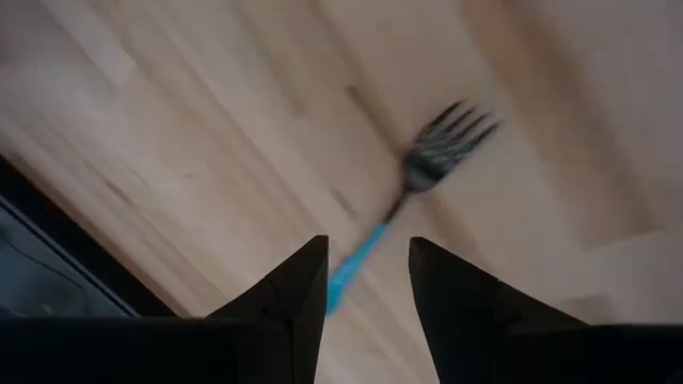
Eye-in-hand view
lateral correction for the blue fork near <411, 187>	Right
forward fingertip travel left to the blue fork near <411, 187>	2.4 in
